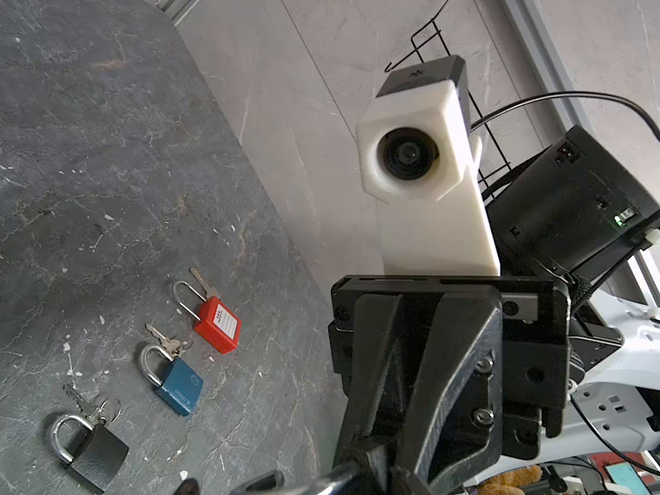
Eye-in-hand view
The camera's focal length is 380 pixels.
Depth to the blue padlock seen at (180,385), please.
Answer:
0.323 m
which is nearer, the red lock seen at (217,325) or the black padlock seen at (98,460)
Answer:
The black padlock
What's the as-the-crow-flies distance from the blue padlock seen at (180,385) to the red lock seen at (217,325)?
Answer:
0.082 m
